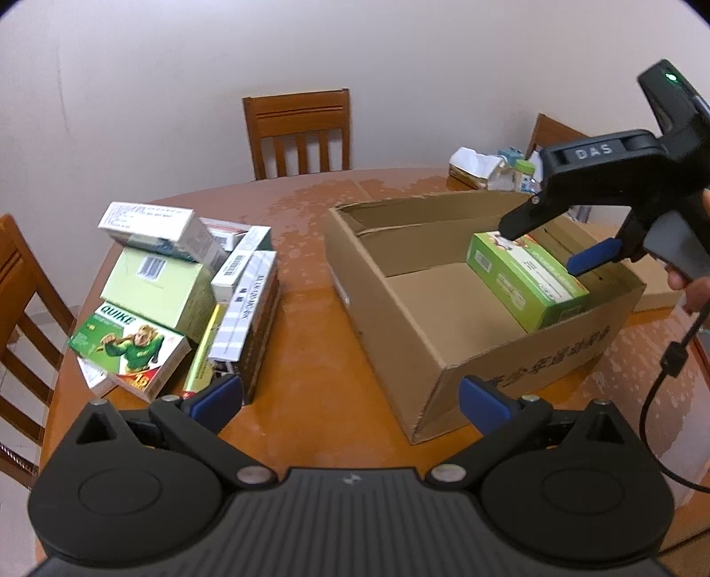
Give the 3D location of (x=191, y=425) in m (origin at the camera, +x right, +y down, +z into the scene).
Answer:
(-0.044, 0.035, 0.078)

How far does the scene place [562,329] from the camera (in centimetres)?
21.9

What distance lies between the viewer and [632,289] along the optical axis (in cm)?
26.5

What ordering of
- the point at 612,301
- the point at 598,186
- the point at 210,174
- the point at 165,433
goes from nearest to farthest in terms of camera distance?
the point at 165,433 < the point at 598,186 < the point at 612,301 < the point at 210,174

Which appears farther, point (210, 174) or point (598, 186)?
point (210, 174)

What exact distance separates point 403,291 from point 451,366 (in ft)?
0.730

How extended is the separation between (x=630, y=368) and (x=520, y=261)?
0.210m

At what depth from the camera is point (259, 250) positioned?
0.345 metres

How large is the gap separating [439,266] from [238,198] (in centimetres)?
40.4

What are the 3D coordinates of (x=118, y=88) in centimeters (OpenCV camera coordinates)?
(-84.2, -75.7, 78.8)

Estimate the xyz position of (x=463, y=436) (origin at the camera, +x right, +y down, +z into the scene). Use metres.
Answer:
(0.097, 0.120, 0.259)

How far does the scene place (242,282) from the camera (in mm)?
303

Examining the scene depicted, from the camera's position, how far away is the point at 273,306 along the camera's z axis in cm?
34.9

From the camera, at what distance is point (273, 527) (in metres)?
0.045

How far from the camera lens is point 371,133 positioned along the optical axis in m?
1.203

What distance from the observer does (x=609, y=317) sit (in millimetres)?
251

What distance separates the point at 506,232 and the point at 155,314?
1.031 feet

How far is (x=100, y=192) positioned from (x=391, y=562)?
1.489 m

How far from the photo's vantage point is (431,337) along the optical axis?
0.347 metres

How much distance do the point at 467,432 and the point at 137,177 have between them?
1349 millimetres

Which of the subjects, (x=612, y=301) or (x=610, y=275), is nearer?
(x=612, y=301)

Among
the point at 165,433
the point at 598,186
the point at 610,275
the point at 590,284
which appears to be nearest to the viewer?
the point at 165,433

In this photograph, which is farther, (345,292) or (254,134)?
(254,134)
